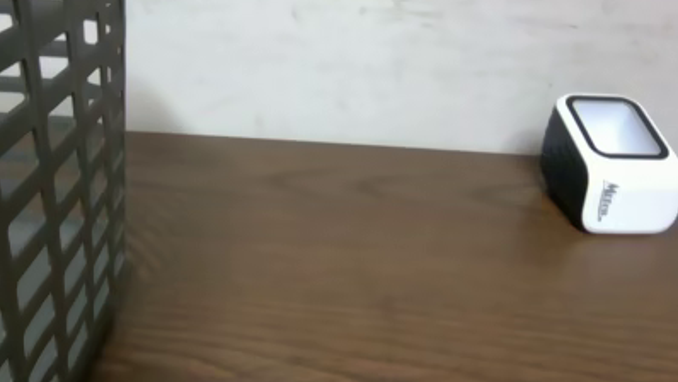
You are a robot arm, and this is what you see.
For this image, determine the depth of the point at (329,55). -> 554 mm
If I drew a straight line from the point at (142,328) to the point at (329,55), how long would it be? -> 327 mm
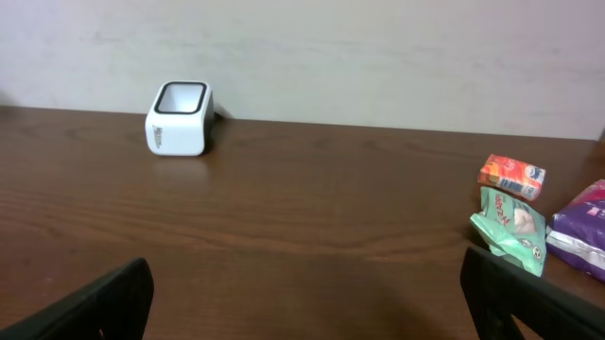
For this image, determine the depth of the point at (553,66). -> 543 mm
If I drew a straight line from the point at (273,246) to the point at (553,66), how long would it be? -> 590 mm
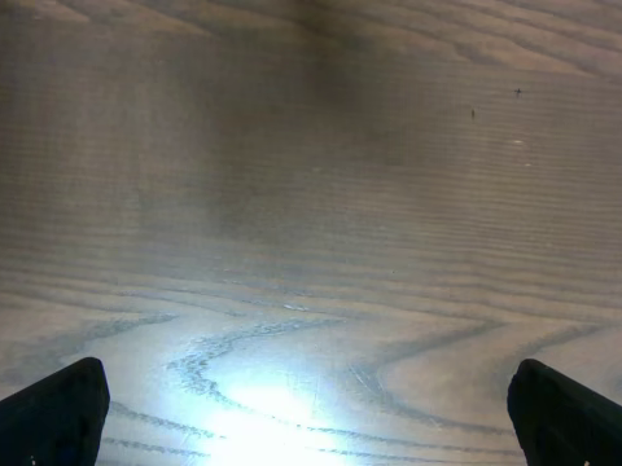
For this image, determine the depth of the point at (587,272). -> 306 mm
If I drew a straight line from the point at (587,272) to the point at (241,143), how long would it be? -> 264 mm
